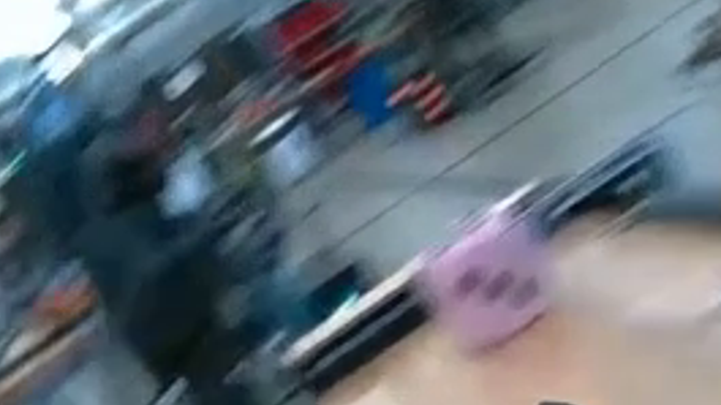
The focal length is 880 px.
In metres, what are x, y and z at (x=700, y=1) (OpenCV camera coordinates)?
(1.842, -1.078, 4.907)

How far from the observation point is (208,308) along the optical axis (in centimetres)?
73.7

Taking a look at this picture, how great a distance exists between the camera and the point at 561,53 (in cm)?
546.5

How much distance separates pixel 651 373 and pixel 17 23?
14.561ft

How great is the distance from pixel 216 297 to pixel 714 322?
40.0 centimetres

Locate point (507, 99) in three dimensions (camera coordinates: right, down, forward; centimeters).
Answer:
(86.8, -59.9, 531.9)

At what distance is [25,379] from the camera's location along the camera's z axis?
5.830ft

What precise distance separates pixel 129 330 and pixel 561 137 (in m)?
3.759

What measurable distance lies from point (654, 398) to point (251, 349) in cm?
38.4

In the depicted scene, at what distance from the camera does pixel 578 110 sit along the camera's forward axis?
4559 millimetres

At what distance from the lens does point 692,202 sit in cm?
66.2

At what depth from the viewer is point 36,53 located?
4.463m

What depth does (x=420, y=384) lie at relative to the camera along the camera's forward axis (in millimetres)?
660

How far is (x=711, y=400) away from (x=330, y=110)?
15.995 ft

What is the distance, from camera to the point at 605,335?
56.8 centimetres

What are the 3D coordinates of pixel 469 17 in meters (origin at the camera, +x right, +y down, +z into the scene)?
(0.647, -1.087, 5.400)

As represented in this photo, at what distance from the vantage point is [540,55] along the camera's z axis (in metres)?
5.617
